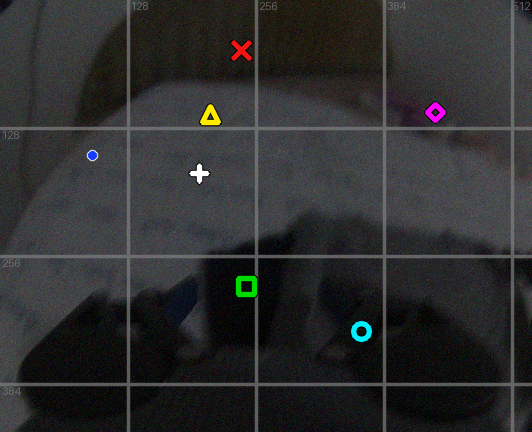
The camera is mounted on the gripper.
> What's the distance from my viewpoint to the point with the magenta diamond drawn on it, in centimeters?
117.9
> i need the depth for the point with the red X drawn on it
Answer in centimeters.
69.7
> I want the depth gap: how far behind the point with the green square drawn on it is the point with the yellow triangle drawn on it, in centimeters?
22.8
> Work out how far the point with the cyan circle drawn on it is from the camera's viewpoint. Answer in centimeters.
7.0
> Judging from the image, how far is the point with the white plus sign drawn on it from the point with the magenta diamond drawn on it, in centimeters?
159.6
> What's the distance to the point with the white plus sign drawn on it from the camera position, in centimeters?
30.2
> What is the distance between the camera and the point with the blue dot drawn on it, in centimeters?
28.6
